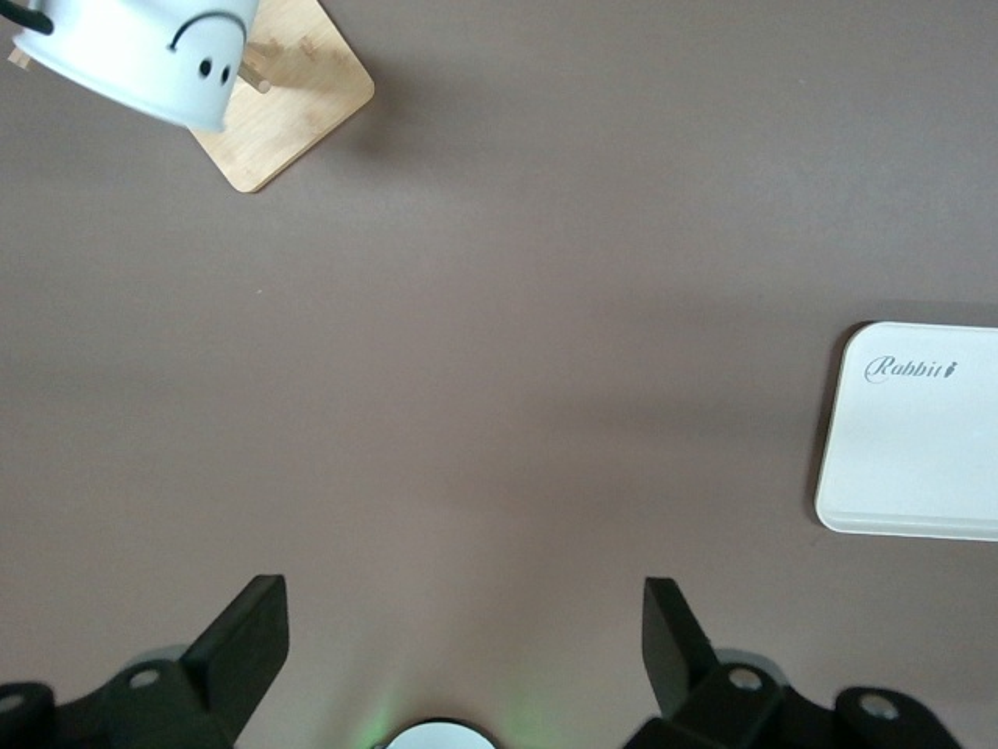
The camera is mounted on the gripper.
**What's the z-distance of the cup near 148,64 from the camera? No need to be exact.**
Roughly 11 inches.

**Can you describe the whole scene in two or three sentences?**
A plain greyish-brown surface is seen from above, with the black jaws of a gripper at the bottom edge. At the top left, a white cup hangs on a wooden stand with a rounded base. On the right, a flat white object with rounded corners is partly out of view.

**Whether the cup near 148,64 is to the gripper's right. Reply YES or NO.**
NO.

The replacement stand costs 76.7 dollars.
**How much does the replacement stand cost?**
The replacement stand costs 76.7 dollars.

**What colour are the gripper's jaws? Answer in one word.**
Black

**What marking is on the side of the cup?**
It has a simple face with two dots for eyes and a curved line for a mouth.

